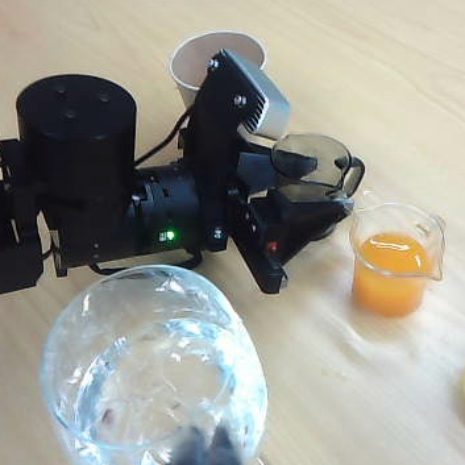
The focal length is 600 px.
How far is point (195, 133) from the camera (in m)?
0.38
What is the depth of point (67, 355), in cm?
20.0
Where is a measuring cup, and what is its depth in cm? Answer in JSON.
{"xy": [315, 166], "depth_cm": 43.6}
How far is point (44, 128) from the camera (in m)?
0.29
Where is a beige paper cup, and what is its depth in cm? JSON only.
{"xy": [190, 67], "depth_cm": 47.7}
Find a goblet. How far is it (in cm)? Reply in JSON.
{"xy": [152, 399], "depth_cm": 21.2}
